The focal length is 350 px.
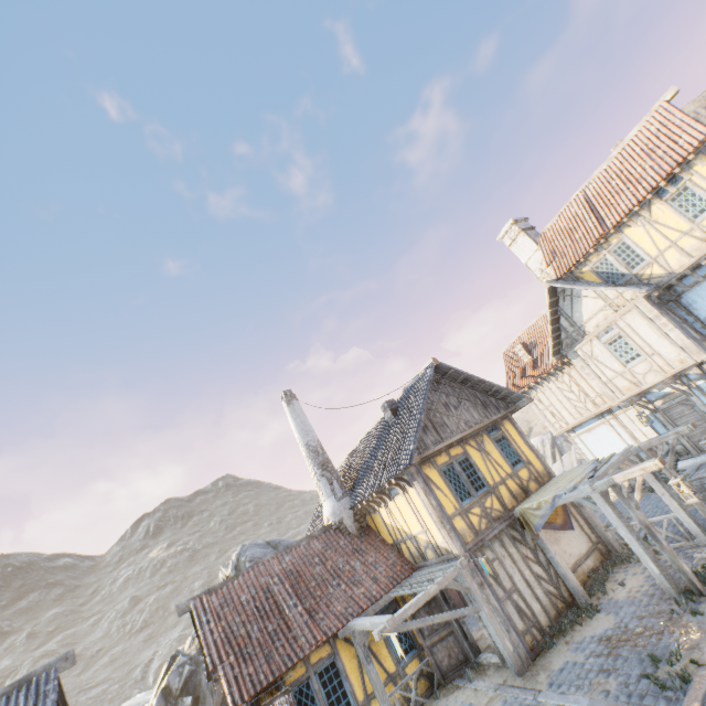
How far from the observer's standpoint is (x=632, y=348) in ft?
48.6

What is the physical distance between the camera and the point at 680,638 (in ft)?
24.7

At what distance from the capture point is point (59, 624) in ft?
206

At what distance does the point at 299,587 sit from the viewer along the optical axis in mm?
12133

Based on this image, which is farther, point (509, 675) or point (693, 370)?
point (693, 370)

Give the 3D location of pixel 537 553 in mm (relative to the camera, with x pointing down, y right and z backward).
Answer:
(6523, 6020, -11500)

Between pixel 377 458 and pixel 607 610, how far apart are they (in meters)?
8.08

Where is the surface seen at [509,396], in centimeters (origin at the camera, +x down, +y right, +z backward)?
(181, 647, -1464)

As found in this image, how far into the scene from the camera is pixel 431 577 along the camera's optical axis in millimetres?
10305

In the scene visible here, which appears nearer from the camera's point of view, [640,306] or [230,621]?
[230,621]

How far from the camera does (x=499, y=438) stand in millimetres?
13875

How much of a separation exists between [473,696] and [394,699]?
233 cm

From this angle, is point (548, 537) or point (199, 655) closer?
point (548, 537)

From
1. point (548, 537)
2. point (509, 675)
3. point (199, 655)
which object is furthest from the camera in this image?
point (199, 655)

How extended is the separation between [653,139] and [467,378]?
39.9 feet

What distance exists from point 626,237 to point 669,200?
1732 millimetres

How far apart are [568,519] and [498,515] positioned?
2.89 m

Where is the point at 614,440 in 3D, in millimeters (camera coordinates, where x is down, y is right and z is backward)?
(4484, 13394, -18047)

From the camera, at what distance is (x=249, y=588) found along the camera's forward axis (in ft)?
39.6

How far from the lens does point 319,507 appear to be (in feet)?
69.2

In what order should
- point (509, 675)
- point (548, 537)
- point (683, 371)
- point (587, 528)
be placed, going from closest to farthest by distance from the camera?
point (509, 675) < point (548, 537) < point (587, 528) < point (683, 371)

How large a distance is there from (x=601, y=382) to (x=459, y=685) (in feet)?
43.1

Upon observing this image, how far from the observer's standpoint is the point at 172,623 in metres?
52.4
